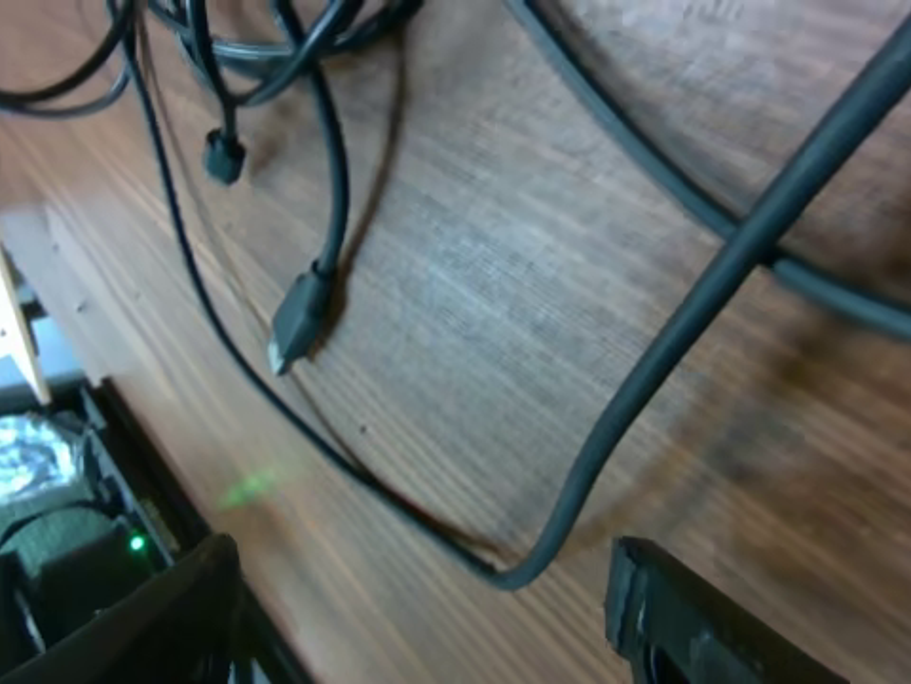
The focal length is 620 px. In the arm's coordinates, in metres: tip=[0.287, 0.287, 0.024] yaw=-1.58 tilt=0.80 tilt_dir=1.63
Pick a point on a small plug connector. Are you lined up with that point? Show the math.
Small plug connector: at (298, 320)
Going straight down, the gripper lands at: (556, 475)
Offset right in the image ≈ -0.085 m
Offset up in the image ≈ 0.003 m
Image right, in the arm's axes = (cos(yaw), sin(yaw)) = (cos(-1.58), sin(-1.58)) = (-0.009, -1.000)
Image up, in the arm's axes = (-sin(yaw), cos(yaw)) = (1.000, -0.009)
Move = offset right × image right + offset up × image up = -0.085 × (-0.009, -1.000) + 0.003 × (1.000, -0.009) = (0.004, 0.085) m
New position = tip + move = (0.287, 0.287) + (0.004, 0.085) = (0.291, 0.372) m
Length of the move = √(0.004² + 0.085²) = 0.085 m
Lined up (within 0.02 m)? 0.085 ≥ 0.02, so no
